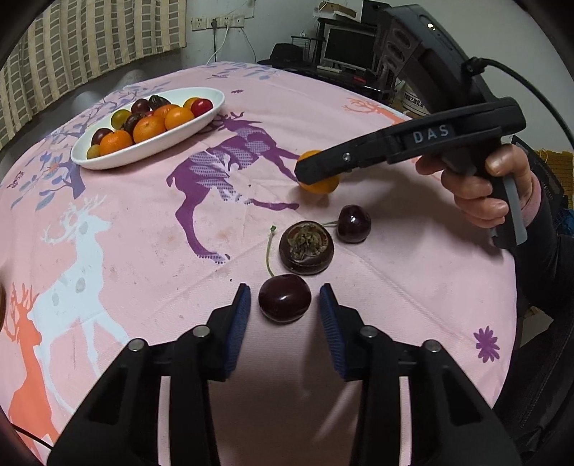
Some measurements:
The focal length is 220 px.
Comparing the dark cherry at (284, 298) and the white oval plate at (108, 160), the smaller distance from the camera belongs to the dark cherry.
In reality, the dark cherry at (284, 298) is 3 centimeters wide.
